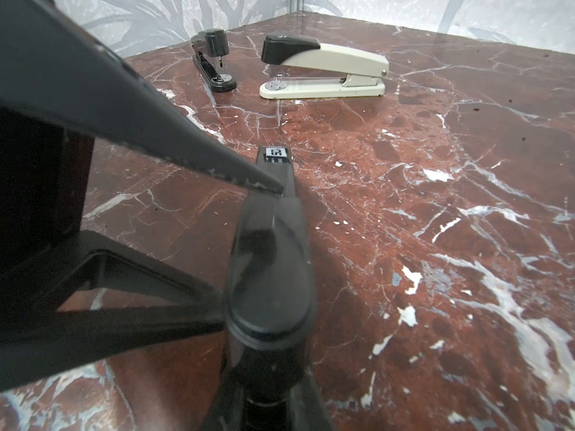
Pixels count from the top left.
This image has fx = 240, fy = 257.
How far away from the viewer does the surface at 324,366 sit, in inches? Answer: 4.7
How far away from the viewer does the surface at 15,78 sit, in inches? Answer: 1.5
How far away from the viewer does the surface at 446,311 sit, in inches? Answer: 5.5
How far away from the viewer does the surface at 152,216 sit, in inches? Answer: 7.1
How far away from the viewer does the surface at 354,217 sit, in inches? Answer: 7.2
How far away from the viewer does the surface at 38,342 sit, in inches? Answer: 2.2
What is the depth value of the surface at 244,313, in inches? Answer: 2.5
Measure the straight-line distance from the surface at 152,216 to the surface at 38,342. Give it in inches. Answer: 5.4
